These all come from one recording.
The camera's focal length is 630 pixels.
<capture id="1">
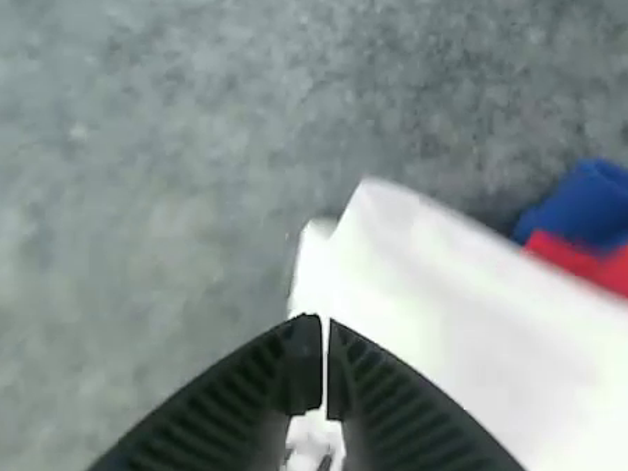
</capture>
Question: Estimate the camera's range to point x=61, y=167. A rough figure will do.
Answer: 0.16 m

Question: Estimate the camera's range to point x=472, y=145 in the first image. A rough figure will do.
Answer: 0.16 m

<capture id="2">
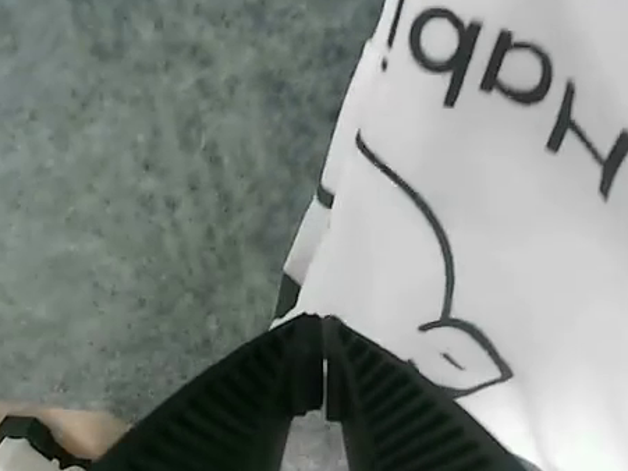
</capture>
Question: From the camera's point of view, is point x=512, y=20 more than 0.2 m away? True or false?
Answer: False

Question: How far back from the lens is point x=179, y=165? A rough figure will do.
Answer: 0.18 m

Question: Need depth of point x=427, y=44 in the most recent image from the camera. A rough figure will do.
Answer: 0.15 m

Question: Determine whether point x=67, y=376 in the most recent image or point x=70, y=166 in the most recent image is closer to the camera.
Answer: Point x=70, y=166 in the most recent image

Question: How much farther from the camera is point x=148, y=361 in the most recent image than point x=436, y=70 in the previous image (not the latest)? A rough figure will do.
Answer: 0.07 m

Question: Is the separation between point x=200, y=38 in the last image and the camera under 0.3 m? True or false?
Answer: True

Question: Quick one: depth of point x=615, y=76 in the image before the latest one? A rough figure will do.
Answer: 0.16 m

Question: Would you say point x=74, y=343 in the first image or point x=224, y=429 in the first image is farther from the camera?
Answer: Point x=74, y=343 in the first image

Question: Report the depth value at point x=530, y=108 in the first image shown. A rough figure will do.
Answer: 0.16 m

